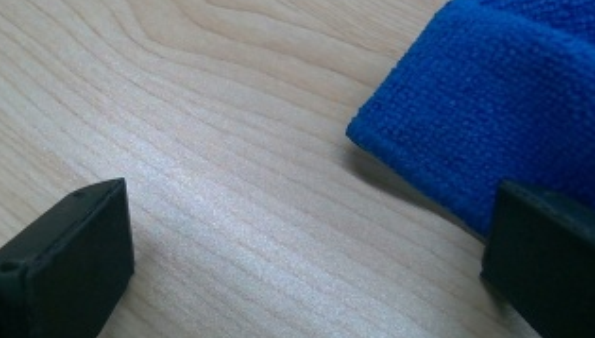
Measured from the camera, the point at <155, 227> is 102 mm away.
The estimated depth of the blue cloth located at <554, 87> from the camera is 89 mm.
From the viewpoint of this photo, the point at <374, 169> is 113 mm away.
In this image, the depth of the point at <388, 276> is roughly 100 mm.
The point at <65, 129> has a depth from the camera of 115 mm.
Of the point at <51, 138> and the point at <114, 208>, nearest the camera position is the point at <114, 208>.
distance from the point at <114, 208> to the blue cloth located at <554, 87> is roughly 94 mm
